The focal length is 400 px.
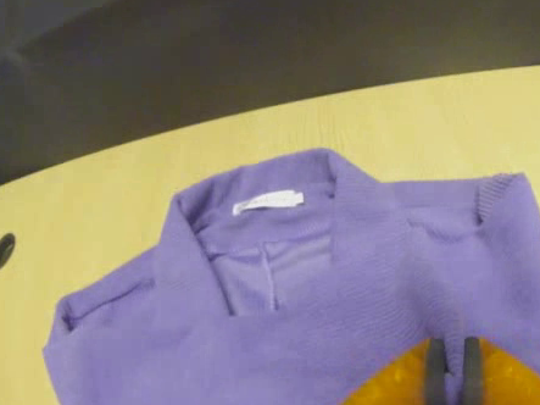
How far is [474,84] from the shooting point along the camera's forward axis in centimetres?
35.1

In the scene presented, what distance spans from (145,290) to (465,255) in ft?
0.685

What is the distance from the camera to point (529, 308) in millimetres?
153

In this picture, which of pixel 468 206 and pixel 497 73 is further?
pixel 497 73

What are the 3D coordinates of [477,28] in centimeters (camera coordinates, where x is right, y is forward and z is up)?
(20.5, 33.8, 21.8)

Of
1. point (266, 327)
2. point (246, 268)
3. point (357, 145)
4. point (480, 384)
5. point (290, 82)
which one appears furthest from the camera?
point (290, 82)

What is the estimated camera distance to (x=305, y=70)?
0.411 meters

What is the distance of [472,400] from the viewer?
8.3cm

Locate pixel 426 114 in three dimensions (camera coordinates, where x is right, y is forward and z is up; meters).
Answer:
(0.144, 0.339, 0.097)

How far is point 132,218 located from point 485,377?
0.342m

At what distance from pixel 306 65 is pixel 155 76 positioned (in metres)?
0.184

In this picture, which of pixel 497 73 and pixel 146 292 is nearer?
pixel 146 292

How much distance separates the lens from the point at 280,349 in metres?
0.187

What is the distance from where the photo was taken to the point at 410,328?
0.166 metres

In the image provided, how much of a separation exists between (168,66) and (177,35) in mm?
42

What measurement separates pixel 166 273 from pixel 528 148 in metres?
0.298

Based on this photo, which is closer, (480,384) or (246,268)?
(480,384)

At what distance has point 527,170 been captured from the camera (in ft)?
0.807

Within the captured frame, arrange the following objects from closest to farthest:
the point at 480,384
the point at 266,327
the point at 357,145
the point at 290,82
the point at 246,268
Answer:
the point at 480,384 < the point at 266,327 < the point at 246,268 < the point at 357,145 < the point at 290,82

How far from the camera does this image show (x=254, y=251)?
253 millimetres

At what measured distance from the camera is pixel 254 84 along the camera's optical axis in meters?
0.433

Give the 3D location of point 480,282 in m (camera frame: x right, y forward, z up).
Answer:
(0.106, 0.177, -0.050)

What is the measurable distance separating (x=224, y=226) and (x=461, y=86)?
0.289m
